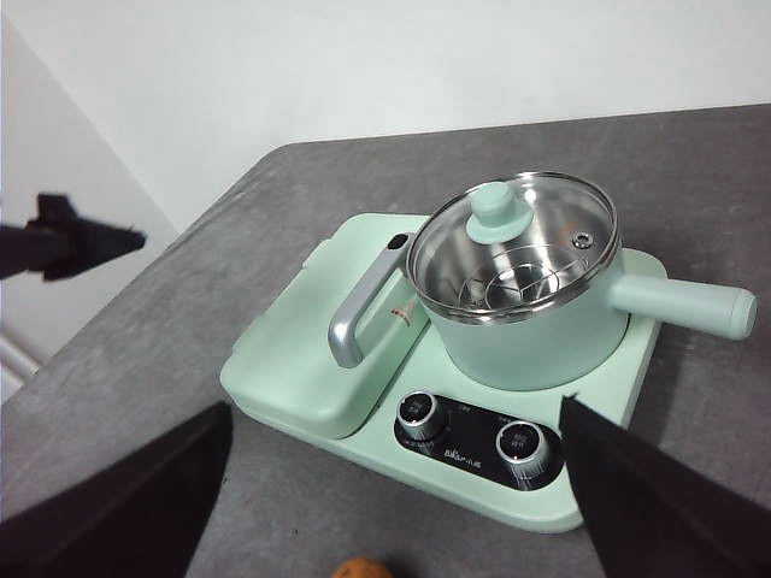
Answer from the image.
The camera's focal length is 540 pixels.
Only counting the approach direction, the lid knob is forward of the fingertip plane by 268 mm.
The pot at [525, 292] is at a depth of 395 mm.
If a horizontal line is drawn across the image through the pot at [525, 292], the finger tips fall below it.
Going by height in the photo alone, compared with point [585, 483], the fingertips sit higher.
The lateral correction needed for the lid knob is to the right.
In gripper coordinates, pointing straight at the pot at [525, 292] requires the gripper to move down.
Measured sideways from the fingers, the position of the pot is 95 mm to the right.
